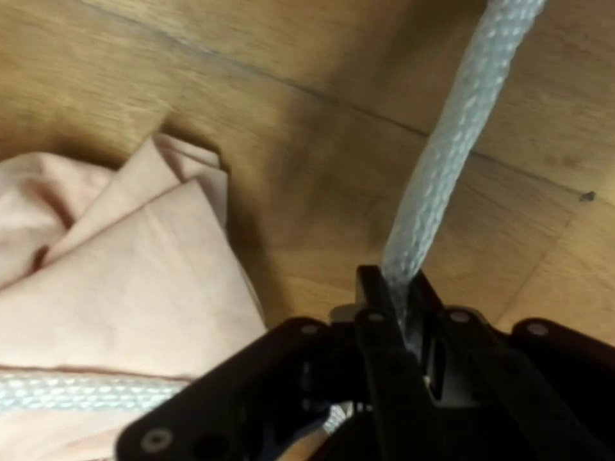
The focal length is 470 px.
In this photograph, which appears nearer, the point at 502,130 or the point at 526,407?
the point at 526,407

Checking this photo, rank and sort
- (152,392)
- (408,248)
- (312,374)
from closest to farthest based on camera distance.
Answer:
(312,374) < (408,248) < (152,392)

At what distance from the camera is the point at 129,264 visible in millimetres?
156

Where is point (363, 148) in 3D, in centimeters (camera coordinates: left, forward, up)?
(-2.1, 18.0, 3.2)

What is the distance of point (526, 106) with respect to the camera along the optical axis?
0.18 metres

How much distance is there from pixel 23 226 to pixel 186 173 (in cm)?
5.4

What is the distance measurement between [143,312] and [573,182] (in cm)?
17.5

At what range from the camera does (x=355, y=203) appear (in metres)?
0.19

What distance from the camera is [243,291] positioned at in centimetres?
17.8

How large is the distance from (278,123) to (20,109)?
9.1cm

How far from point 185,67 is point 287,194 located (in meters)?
0.06

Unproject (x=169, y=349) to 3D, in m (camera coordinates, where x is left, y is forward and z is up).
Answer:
(0.052, 0.175, -0.045)

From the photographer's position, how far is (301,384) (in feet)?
0.39

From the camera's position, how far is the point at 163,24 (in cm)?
15.5

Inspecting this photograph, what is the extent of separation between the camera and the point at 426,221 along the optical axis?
149 millimetres

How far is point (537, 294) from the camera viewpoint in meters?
0.22

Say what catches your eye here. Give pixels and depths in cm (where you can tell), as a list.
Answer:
- rope (458, 134)
- crumpled peach cloth (136, 288): 16.0 cm

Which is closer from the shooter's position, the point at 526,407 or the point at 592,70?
the point at 526,407
